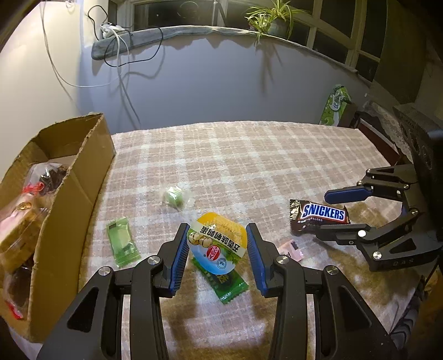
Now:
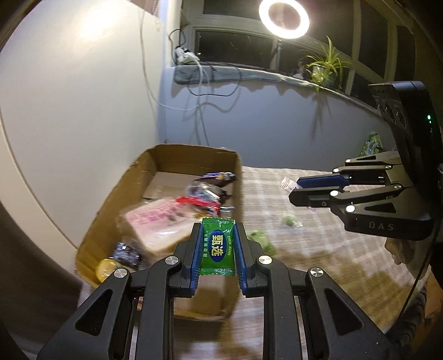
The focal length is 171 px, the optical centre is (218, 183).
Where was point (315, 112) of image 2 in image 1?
[262, 63]
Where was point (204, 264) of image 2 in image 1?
on the gripper
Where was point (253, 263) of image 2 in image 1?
on the gripper
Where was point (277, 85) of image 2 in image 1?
[209, 38]
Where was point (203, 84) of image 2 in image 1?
[122, 53]
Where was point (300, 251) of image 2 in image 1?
hidden
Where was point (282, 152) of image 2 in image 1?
[226, 112]
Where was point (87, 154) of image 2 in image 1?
out of view
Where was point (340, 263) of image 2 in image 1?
hidden
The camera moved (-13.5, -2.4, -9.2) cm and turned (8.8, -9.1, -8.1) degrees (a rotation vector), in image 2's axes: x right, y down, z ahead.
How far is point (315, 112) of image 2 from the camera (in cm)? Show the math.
Match in image 1: (262, 63)
Lens distortion: too large to triangulate
Depth by eye ≈ 65.9 cm
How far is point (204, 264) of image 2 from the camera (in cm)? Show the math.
Match in image 1: it moves with the camera, so can't triangulate
Depth by eye ≈ 10.6 cm
